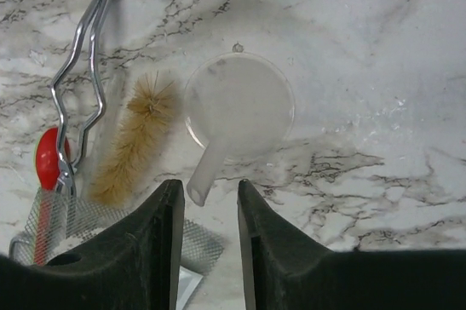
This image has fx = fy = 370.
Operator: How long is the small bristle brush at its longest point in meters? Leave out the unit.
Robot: 0.083
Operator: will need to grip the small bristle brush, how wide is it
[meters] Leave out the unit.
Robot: 0.027
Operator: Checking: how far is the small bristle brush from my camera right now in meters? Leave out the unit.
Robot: 0.201
